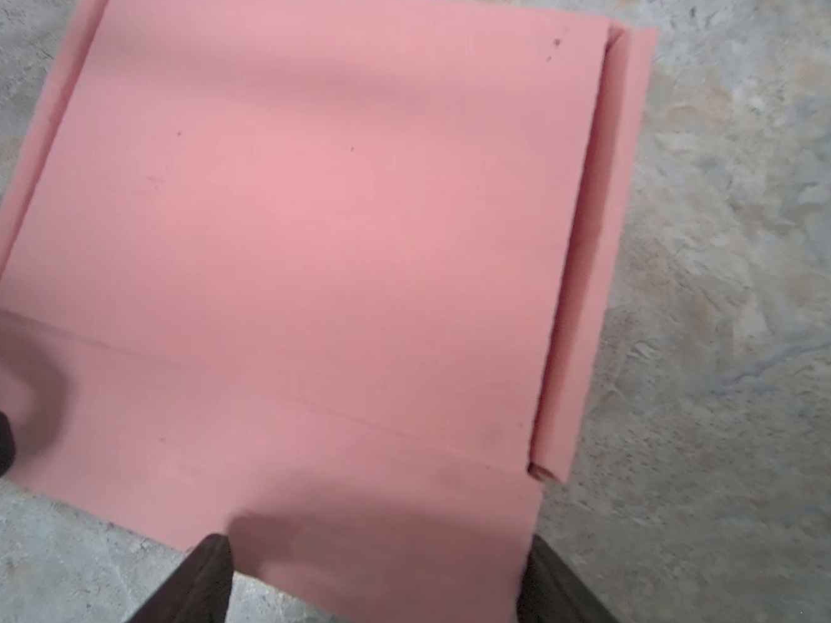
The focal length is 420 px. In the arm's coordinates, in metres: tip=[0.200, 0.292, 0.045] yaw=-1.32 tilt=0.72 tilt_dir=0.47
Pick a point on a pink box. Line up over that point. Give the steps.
Pink box: pixel (296, 267)
Going straight down, the gripper lands at: (358, 560)
Offset right in the picture ≈ -0.013 m
Offset up in the picture ≈ 0.061 m
Picture right, in the arm's axes = (cos(yaw), sin(yaw)) = (cos(-1.32), sin(-1.32)) = (0.248, -0.969)
Picture up, in the arm's axes = (-sin(yaw), cos(yaw)) = (0.969, 0.248)
Move = offset right × picture right + offset up × picture up = -0.013 × (0.248, -0.969) + 0.061 × (0.969, 0.248) = (0.056, 0.028) m
Target = tip + move = (0.200, 0.292) + (0.056, 0.028) = (0.256, 0.320) m
Length of the move = √(0.056² + 0.028²) = 0.063 m
Lined up to begin with (within 0.02 m)? 0.063 ≥ 0.02, so no
